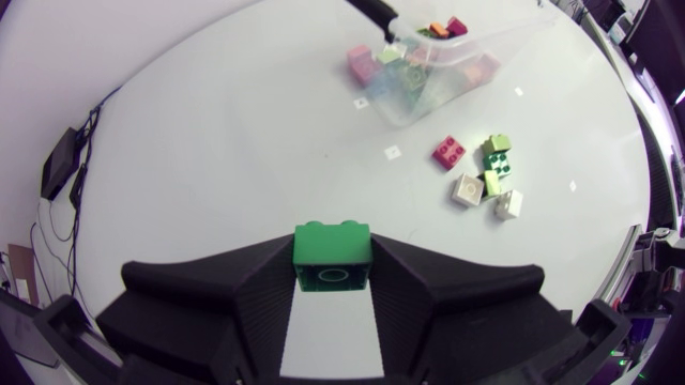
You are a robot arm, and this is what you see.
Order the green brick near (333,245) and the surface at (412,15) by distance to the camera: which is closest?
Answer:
the green brick near (333,245)
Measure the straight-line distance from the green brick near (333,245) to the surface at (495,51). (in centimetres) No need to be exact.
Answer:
It's about 28cm.
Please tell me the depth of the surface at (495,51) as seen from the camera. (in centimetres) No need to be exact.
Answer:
That's 21cm.
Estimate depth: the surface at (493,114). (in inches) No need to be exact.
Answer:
Somewhere near 12in.
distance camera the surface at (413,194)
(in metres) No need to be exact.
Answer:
It's roughly 0.29m from the lens.
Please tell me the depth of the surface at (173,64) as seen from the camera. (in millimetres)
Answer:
404mm or so.
